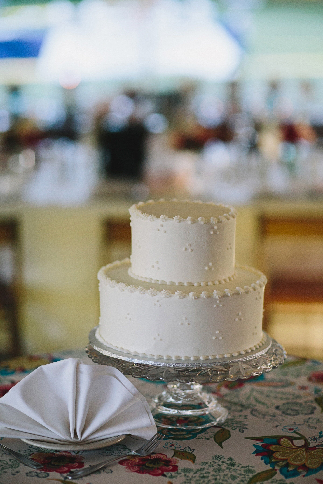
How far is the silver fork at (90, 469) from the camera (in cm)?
157.7
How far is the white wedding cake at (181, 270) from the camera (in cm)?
168.8
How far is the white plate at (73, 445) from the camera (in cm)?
156.9
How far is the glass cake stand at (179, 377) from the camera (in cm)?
169.0
